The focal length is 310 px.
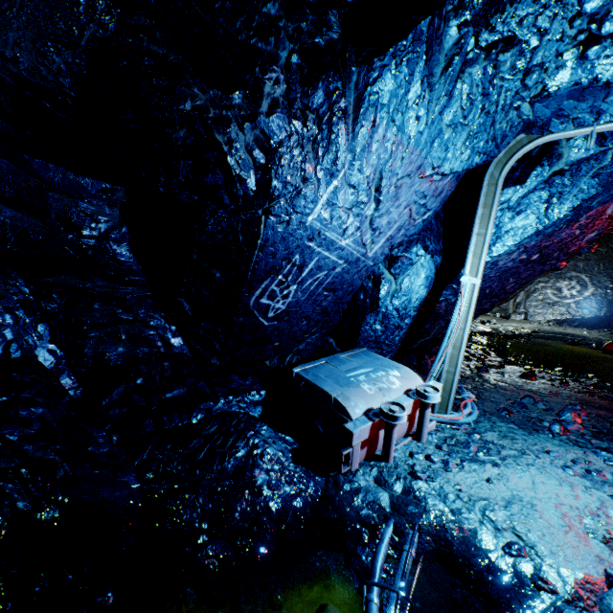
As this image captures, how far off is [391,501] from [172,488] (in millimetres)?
1868

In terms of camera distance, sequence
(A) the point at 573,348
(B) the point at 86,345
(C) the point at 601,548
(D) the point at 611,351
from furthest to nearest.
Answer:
(A) the point at 573,348 > (D) the point at 611,351 > (B) the point at 86,345 > (C) the point at 601,548

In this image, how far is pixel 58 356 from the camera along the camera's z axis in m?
2.93

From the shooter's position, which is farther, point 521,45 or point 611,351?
point 611,351

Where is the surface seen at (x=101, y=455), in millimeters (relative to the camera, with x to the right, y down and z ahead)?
(-1669, 1210, 2490)

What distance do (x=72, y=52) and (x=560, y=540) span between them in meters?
4.89

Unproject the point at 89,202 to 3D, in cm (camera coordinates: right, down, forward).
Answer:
(-202, -97, 285)

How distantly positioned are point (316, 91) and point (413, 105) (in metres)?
0.99

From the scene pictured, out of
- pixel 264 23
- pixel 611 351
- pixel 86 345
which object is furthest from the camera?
pixel 611 351

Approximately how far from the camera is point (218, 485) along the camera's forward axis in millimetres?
2521

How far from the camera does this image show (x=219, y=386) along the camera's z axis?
356 centimetres

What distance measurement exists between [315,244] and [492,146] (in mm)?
2287

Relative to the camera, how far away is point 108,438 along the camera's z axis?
103 inches

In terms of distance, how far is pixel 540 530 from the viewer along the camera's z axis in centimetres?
244

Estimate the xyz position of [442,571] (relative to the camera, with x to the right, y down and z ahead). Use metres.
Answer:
(0.96, 1.88, 2.18)

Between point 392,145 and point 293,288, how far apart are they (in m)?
1.84

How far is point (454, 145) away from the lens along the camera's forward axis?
10.9ft

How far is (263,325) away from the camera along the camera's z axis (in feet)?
12.8

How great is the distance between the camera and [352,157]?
2891 millimetres

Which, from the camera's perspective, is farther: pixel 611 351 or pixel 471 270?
pixel 611 351

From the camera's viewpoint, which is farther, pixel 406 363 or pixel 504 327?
pixel 504 327

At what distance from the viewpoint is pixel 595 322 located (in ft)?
49.7

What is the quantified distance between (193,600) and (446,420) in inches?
133
